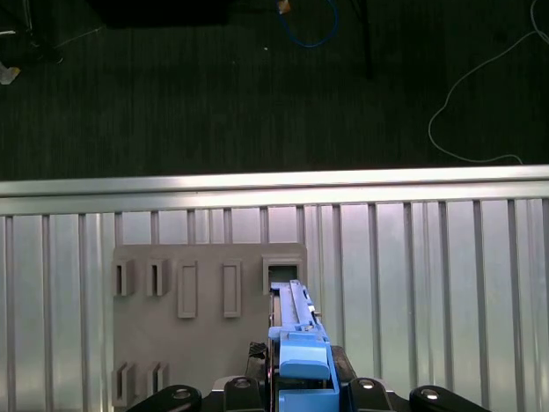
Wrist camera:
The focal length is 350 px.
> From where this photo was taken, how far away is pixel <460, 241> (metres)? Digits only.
0.386
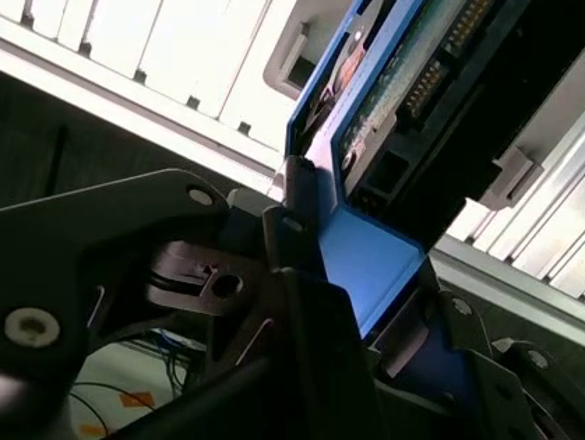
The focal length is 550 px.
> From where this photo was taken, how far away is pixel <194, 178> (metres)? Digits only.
0.115
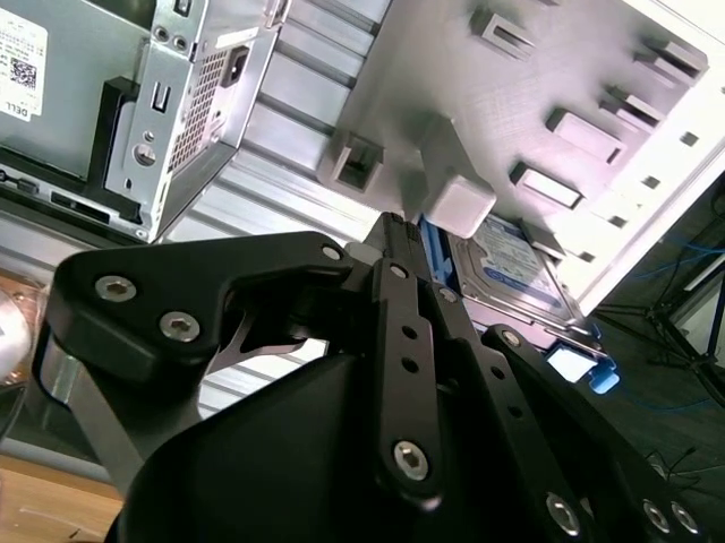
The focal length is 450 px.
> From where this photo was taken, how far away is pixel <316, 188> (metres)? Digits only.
0.378
